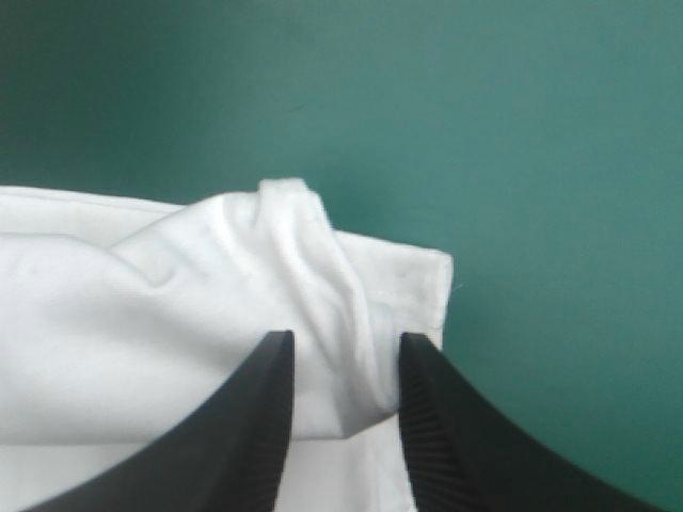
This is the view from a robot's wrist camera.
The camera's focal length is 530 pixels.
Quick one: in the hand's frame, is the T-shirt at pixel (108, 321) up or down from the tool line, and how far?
1 cm up

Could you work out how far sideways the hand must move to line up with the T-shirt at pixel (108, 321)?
6 cm left

